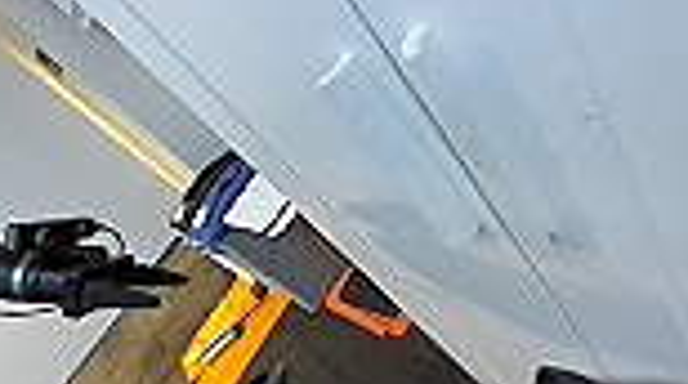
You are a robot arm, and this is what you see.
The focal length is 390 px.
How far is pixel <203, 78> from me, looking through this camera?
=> Around 44 centimeters.
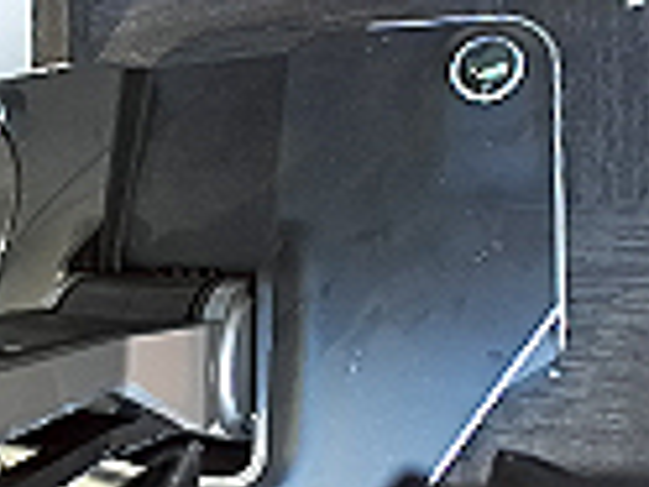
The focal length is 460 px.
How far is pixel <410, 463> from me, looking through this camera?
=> Around 37 centimeters.
